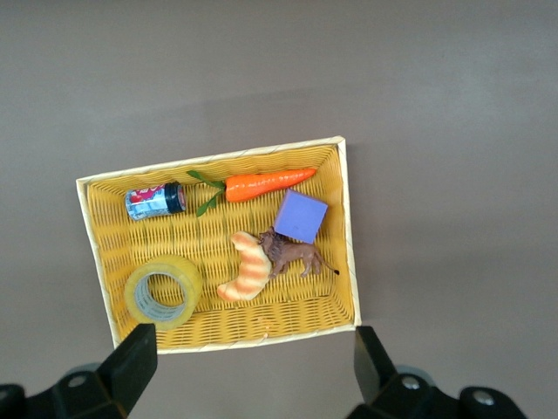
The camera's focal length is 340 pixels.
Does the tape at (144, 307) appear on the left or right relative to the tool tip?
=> Left.
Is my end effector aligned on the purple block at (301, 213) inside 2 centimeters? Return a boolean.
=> False
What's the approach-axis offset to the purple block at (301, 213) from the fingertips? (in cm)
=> ~32.6 centimeters.
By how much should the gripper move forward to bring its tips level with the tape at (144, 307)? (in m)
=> ~0.360 meters.
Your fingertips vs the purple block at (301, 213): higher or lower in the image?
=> Lower.
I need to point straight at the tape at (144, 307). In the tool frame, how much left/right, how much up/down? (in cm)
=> 20.4 centimeters left / 13.7 centimeters down.
